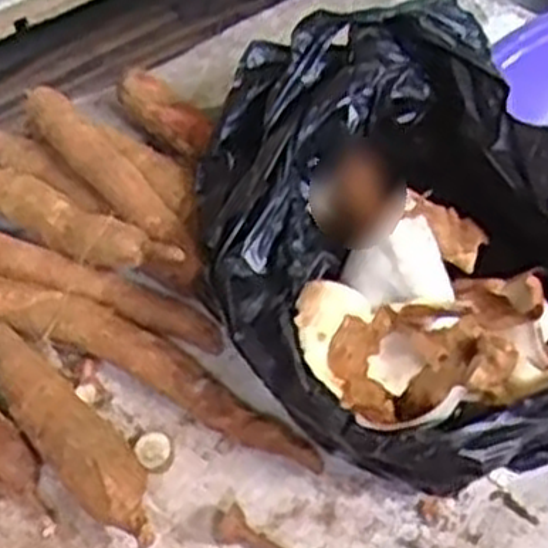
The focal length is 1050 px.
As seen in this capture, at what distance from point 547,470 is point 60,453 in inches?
9.87

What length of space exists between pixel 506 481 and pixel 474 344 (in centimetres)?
7.2

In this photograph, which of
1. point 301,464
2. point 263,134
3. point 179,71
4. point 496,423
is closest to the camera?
point 496,423

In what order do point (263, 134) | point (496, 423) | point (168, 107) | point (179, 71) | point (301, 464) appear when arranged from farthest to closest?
point (179, 71)
point (168, 107)
point (263, 134)
point (301, 464)
point (496, 423)

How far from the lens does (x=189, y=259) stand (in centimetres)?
61.1

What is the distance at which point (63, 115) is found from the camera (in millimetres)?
682

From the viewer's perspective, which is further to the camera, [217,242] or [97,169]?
[97,169]

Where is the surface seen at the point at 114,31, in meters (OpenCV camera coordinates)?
(-0.262, -0.397, 1.686)

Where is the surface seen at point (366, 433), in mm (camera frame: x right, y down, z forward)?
(43, 74, 497)

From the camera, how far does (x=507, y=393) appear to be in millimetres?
558

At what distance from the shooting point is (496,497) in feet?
1.793

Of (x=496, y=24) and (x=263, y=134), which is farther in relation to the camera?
(x=496, y=24)

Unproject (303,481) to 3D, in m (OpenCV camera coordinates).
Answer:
(0.015, 0.109, 0.562)

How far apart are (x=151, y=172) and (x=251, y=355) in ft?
0.584

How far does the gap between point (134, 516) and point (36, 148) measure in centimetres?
29.0

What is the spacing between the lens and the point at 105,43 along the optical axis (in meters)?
1.680

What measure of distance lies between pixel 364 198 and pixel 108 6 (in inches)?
42.24

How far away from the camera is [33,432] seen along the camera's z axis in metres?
0.574

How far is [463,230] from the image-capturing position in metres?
0.613

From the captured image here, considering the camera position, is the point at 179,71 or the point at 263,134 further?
the point at 179,71

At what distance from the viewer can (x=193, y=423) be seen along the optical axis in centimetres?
59.2

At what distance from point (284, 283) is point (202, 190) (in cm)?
9.4

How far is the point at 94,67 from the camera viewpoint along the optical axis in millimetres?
1705
